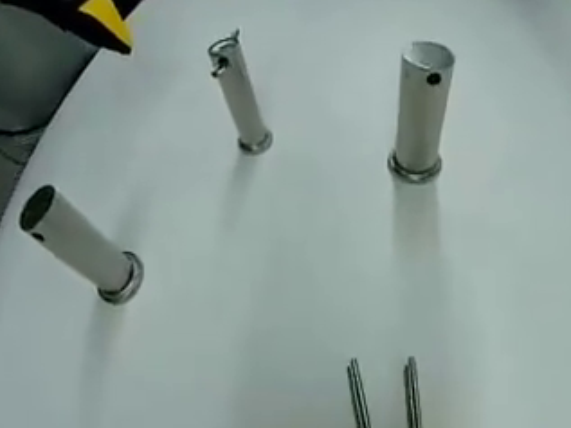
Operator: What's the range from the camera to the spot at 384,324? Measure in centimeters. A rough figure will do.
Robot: approx. 14 cm
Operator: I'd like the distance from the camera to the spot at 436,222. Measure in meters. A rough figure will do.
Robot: approx. 0.16 m
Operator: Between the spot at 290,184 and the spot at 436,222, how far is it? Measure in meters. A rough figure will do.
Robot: approx. 0.07 m
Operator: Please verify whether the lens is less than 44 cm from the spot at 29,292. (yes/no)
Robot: yes
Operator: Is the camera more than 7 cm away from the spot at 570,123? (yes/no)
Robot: yes
